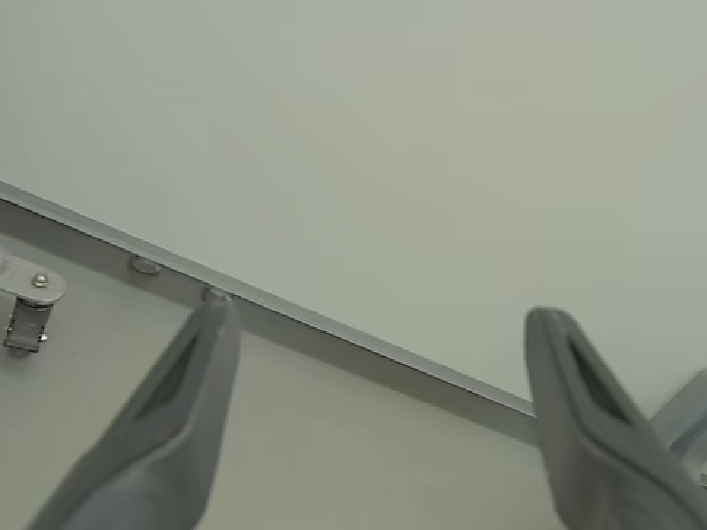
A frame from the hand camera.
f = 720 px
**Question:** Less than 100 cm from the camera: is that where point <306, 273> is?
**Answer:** yes

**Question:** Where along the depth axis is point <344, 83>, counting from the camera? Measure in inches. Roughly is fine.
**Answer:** 27

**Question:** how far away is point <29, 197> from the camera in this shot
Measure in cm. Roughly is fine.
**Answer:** 76

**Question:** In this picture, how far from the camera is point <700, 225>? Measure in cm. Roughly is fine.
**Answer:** 75

